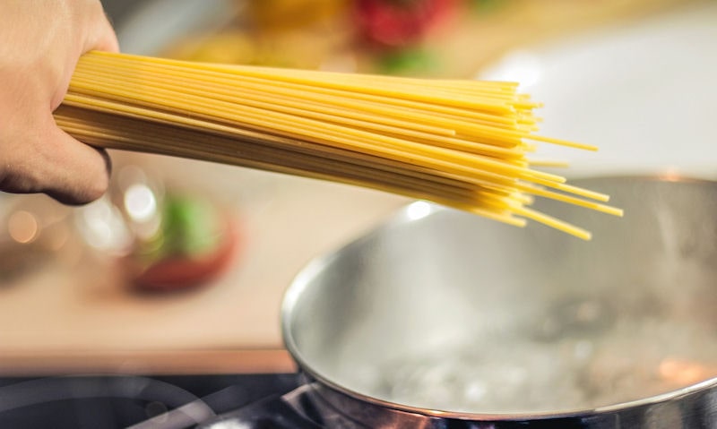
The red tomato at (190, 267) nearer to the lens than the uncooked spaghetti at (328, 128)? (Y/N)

N

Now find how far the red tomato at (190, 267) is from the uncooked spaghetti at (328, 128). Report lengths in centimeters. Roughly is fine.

It comes to 36 centimeters.

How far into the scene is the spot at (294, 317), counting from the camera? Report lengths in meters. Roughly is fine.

Roughly 0.49 meters.

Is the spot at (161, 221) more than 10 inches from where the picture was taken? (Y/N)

Y

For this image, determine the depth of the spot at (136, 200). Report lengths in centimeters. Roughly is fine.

88 centimeters.

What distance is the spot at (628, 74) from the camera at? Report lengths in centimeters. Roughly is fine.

That's 99 centimeters.

